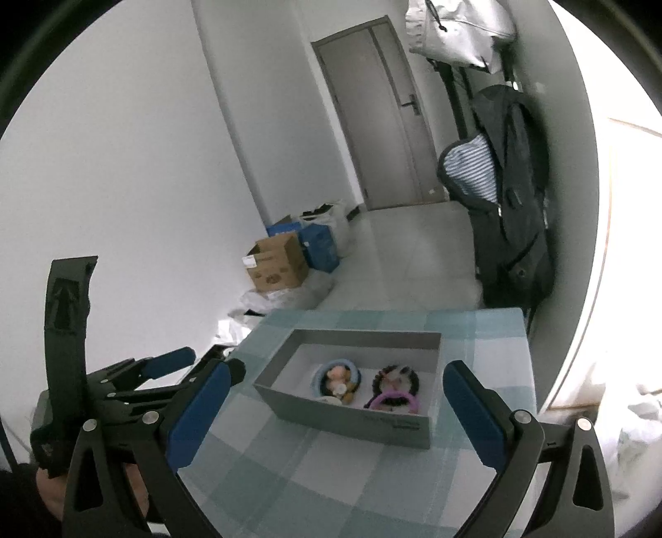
**What distance is pixel <229, 195> from the camera at? A rough figure will do.**
1.2 m

**If you stretched a string from pixel <350, 210> straight to pixel <430, 460>, how long would it be? A rough figure will do.**
2.5 m

**Given 0.4 m, is pixel <430, 460> nearer the camera than that?**
Yes

**Depth-wise, pixel <347, 146> or pixel <442, 459>: which comes first?**
Pixel <442, 459>

**Given pixel <428, 432> and pixel <350, 210>, return the one farther from the camera.**
Pixel <350, 210>

**Find the distance between pixel <339, 154> and the camera. A rough figure will do.**
2.3 m

